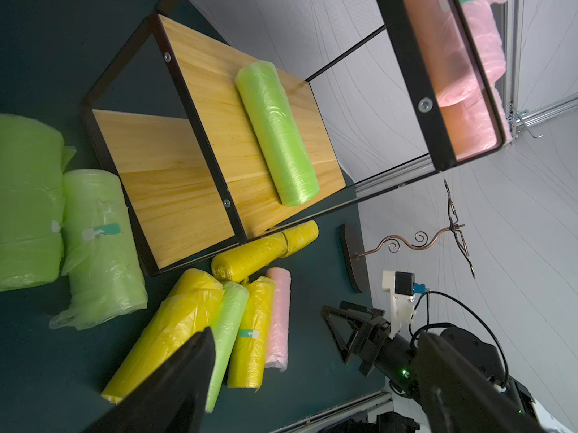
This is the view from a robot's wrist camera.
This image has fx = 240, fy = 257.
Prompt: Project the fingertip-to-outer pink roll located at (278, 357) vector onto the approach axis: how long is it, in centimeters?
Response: 17.3 centimeters

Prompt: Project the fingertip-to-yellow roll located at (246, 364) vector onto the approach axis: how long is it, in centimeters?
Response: 14.4 centimeters

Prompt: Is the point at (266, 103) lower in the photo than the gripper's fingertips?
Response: no

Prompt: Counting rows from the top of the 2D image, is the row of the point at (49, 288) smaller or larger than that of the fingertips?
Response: smaller

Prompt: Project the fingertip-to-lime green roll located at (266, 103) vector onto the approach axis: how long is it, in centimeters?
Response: 20.4 centimeters

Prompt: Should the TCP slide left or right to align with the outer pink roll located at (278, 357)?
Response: left

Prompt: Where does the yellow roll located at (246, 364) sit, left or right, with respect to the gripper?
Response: left

